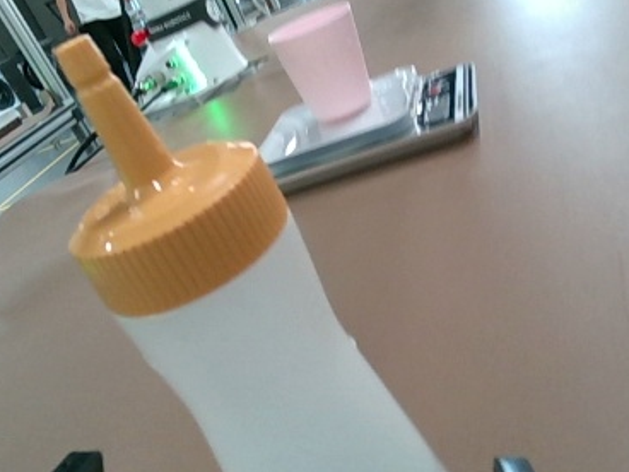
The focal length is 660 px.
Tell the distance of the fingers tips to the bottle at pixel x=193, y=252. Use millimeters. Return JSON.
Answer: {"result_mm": 62}
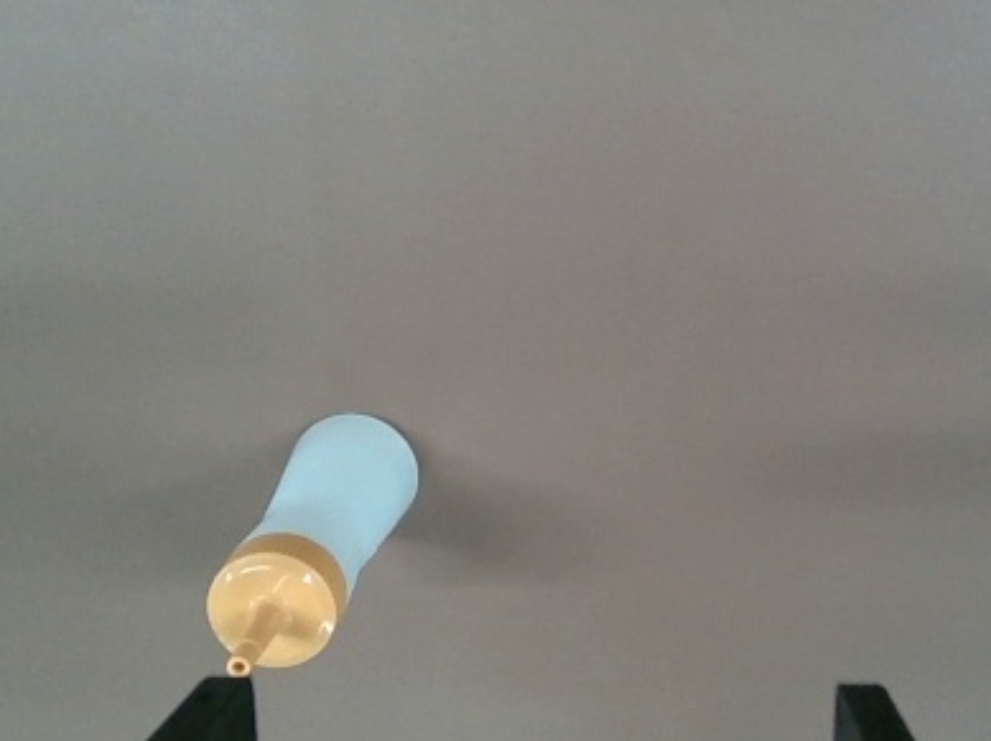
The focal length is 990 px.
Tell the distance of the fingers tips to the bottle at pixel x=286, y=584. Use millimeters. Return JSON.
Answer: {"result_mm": 266}
